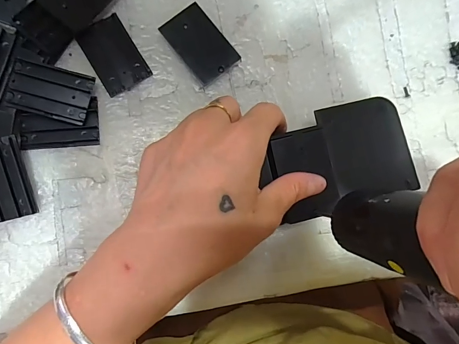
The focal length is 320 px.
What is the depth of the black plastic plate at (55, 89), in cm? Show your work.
Edge pixels: (8, 80), (91, 102)
True size ≈ 6.0 cm
Size in pixels = √((91 - 8)² + (102 - 80)²) = 86 px
Depth = focal length · true size / size in pixels = 320 · 6.0 / 86 = 22.3 cm
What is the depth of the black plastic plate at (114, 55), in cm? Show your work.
Edge pixels: (93, 22), (133, 88)
True size ≈ 5.6 cm
Size in pixels = √((133 - 93)² + (88 - 22)²) = 77 px
Depth = focal length · true size / size in pixels = 320 · 5.6 / 77 = 23.3 cm
